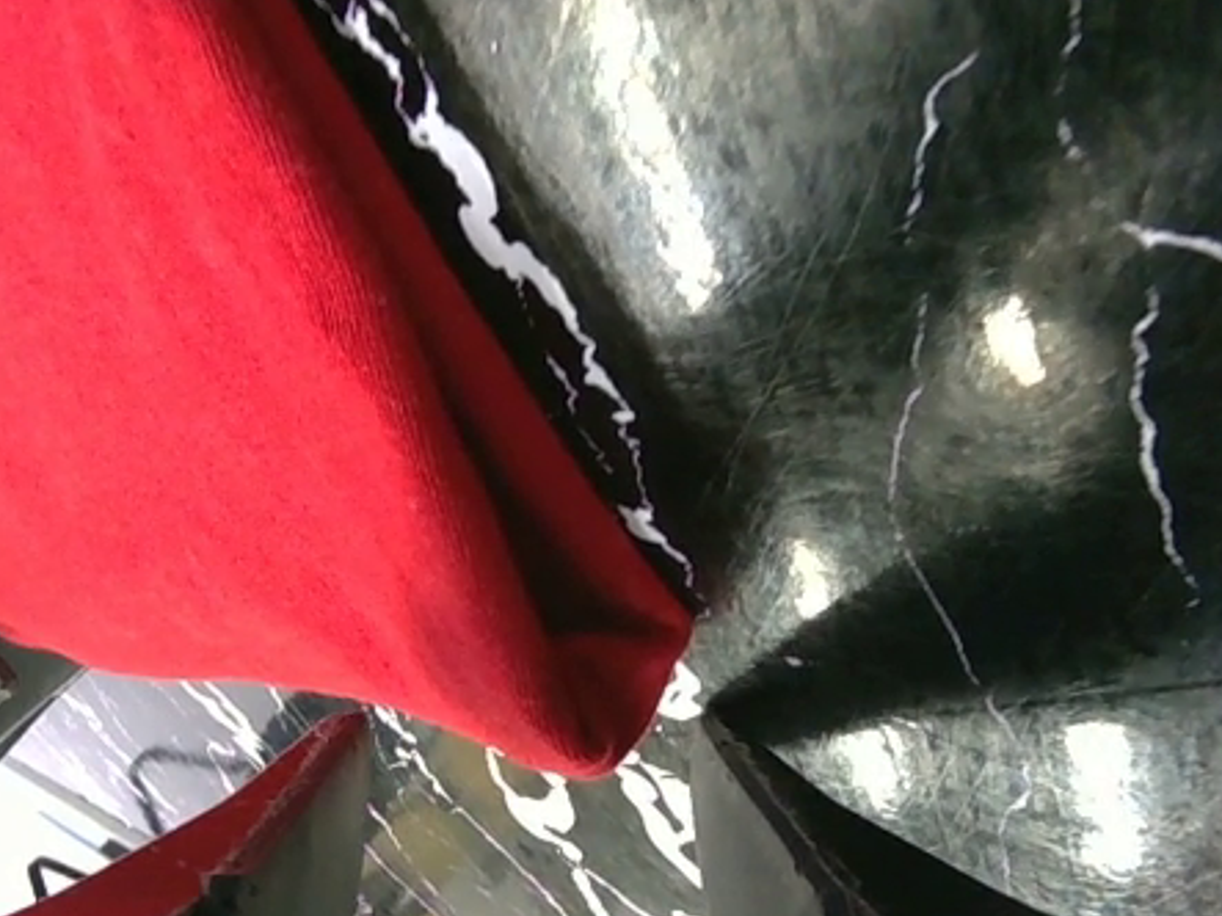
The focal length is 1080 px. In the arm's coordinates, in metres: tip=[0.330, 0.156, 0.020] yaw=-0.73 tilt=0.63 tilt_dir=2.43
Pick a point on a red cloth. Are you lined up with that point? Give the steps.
Red cloth: at (37, 202)
Spot straight below the gripper: (591, 665)
Error right in the image ≈ -0.077 m
Error up in the image ≈ 0.055 m
Image right, in the arm's axes = (cos(yaw), sin(yaw)) = (cos(-0.73), sin(-0.73)) = (0.745, -0.667)
Image up, in the arm's axes = (-sin(yaw), cos(yaw)) = (0.667, 0.745)
Move = error right · image right + error up · image up = -0.077 · (0.745, -0.667) + 0.055 · (0.667, 0.745) = (-0.021, 0.092) m
New position = tip + move = (0.330, 0.156) + (-0.021, 0.092) = (0.309, 0.248) m
Length of the move = √((-0.021)² + 0.092²) = 0.094 m
Lined up (within 0.02 m)? 0.094 ≥ 0.02, so no
